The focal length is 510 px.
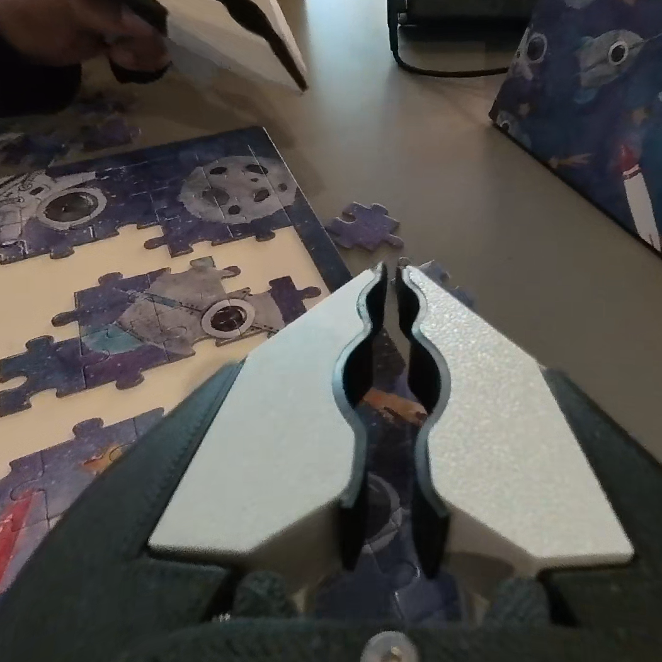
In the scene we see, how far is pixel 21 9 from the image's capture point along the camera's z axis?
287 millimetres

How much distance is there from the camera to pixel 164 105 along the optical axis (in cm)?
34.5

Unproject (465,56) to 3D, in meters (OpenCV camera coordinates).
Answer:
(0.110, -0.219, 0.383)

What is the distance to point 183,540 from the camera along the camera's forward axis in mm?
69

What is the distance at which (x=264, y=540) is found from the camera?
2.66 inches

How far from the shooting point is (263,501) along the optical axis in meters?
0.073

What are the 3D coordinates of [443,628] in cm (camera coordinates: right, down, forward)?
(1.3, 3.1, 5.4)

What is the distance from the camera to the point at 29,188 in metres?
0.295

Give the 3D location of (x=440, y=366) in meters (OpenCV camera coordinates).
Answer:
(0.022, 0.006, 0.094)

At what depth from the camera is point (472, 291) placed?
238mm

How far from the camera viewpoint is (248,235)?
0.267 meters

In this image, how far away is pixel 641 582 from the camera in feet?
0.189
